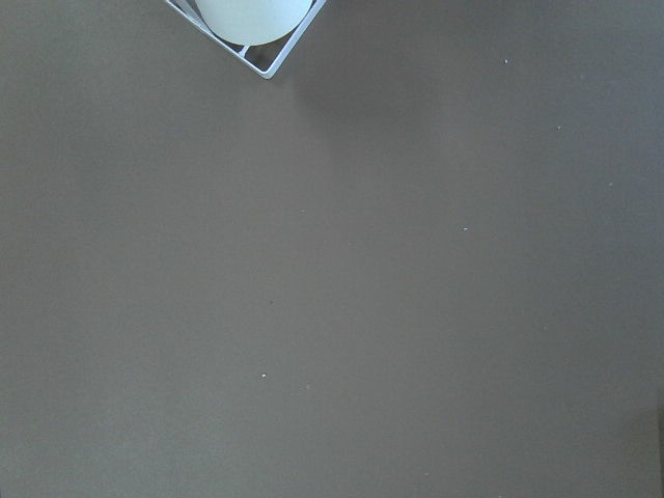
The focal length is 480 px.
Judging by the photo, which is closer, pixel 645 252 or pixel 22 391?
pixel 645 252

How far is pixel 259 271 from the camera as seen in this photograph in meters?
0.396

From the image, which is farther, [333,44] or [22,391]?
[22,391]

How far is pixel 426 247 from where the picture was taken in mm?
387

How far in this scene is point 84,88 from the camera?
39.6 cm

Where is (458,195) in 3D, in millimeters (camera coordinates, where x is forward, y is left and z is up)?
(383, -100, 45)

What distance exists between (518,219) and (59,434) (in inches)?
16.73

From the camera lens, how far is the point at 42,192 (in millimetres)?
403

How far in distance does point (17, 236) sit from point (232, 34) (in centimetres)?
26.5

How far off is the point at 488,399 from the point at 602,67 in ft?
0.902

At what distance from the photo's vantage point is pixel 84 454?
1.360ft

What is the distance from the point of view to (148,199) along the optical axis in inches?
15.67

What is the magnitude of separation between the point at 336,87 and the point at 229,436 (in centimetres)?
30.0

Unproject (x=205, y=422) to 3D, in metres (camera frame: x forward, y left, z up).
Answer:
(0.406, 0.106, -0.144)

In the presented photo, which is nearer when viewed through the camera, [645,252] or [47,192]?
[645,252]

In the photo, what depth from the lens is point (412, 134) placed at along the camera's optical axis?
38.2 cm

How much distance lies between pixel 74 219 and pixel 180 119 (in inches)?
4.82

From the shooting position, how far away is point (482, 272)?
1.263 feet

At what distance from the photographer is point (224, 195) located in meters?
0.394

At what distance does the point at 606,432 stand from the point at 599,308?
0.330ft

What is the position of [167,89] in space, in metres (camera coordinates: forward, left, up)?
(0.392, 0.134, 0.132)
